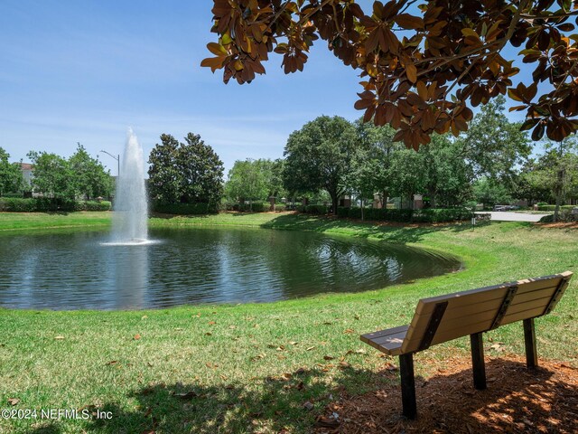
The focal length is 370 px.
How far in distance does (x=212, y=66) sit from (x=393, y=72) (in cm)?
162

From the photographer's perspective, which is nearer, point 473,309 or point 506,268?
point 473,309

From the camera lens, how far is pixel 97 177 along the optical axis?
5684 centimetres

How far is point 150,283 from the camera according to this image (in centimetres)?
1220

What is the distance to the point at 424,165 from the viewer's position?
2903cm

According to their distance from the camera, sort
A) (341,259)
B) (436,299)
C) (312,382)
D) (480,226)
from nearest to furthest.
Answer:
(436,299) → (312,382) → (341,259) → (480,226)

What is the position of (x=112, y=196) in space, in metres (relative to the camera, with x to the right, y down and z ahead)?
(-30.43, -3.50, 64.06)

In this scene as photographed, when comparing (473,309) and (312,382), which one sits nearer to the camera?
(473,309)

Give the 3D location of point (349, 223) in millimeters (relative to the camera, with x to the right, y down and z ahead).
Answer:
(5821, 657, 36031)

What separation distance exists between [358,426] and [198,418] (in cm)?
129

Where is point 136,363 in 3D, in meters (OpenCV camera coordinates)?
(-1.76, 1.69, 4.29)

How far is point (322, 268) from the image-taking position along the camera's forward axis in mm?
15328

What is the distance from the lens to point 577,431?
2734mm

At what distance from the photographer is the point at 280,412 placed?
3115 mm

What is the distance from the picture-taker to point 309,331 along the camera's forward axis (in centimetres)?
561

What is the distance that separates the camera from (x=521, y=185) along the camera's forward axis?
6066cm

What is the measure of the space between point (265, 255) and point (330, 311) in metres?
11.9

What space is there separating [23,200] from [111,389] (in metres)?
47.0

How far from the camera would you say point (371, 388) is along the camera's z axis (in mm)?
3559

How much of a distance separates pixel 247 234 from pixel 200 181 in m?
22.2

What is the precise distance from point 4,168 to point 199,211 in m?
23.7

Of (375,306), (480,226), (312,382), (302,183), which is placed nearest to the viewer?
(312,382)
